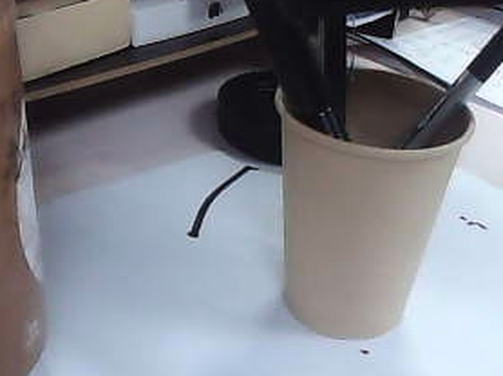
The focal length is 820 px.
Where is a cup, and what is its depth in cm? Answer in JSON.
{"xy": [360, 196], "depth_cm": 29.5}
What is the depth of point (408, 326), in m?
0.35
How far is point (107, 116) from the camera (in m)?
0.48
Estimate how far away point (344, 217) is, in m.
0.30
